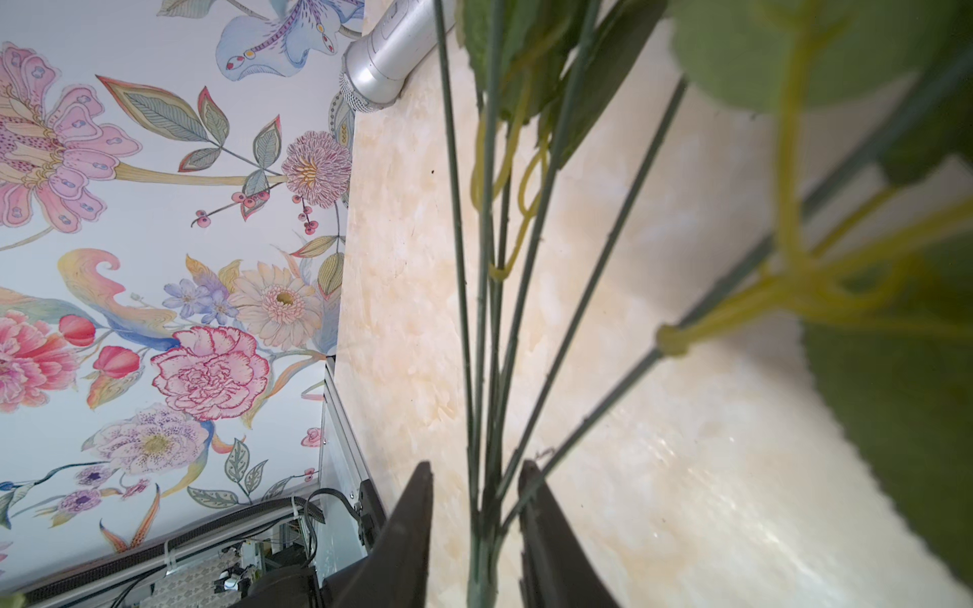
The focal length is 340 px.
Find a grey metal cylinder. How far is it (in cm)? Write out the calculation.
Pixel: (390, 51)
Edges: (367, 35), (412, 68)
Size in pixels = sqrt((412 - 367)^2 + (68 - 35)^2) = 56 px
Actual size: about 3.9 cm
Distance from the camera = focal length * actual size / size in pixels = 340 * 3.9 / 56 = 23.7 cm
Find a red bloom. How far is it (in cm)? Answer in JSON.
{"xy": [116, 364], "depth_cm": 42.1}
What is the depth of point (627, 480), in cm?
13.9
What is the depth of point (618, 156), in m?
0.135
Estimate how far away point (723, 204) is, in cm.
10.7
